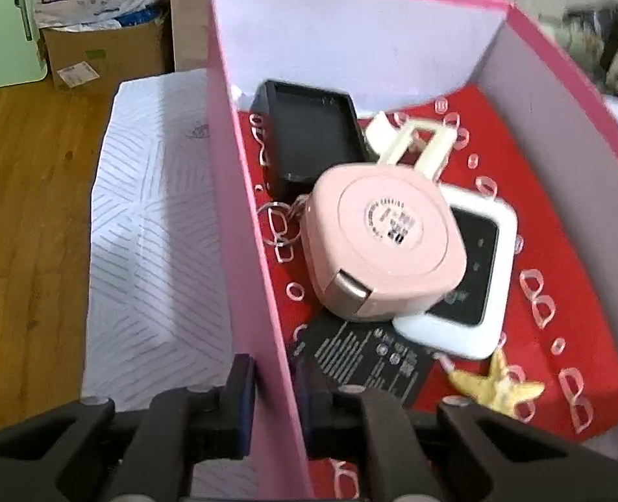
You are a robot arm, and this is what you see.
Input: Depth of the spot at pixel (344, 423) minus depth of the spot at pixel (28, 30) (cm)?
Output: -107.6 centimeters.
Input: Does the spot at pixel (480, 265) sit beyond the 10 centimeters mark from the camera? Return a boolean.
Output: True
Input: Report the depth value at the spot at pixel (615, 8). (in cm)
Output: 106.5 centimeters.
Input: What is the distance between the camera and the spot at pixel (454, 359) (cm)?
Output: 23.2 centimeters.
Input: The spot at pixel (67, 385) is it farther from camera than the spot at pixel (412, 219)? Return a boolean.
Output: True
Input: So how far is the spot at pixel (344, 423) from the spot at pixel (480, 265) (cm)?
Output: 17.7 centimeters.
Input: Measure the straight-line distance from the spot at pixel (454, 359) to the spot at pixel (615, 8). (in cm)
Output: 139.5 centimeters.
